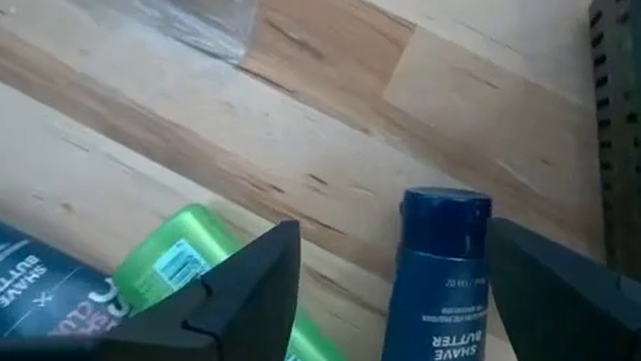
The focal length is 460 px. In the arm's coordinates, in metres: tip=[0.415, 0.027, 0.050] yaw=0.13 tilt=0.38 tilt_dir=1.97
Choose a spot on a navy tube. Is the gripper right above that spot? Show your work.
Navy tube: at (440, 298)
Going straight down, the gripper lands at: (402, 215)
Gap right in the picture: about 0.012 m
Gap up in the picture: about -0.025 m
Picture right, in the arm's axes = (cos(yaw), sin(yaw)) = (cos(0.13), sin(0.13)) = (0.992, 0.130)
Picture up, in the arm's axes = (-sin(yaw), cos(yaw)) = (-0.130, 0.992)
Move = gap right * picture right + gap up * picture up = 0.012 * (0.992, 0.130) + (-0.025) * (-0.130, 0.992) = (0.015, -0.023) m
Goal = tip + move = (0.415, 0.027) + (0.015, -0.023) = (0.430, 0.004) m
Length of the move = sqrt(0.015^2 + (-0.023)^2) = 0.027 m
Lined up (within 0.02 m)? 0.027 >= 0.02, so no
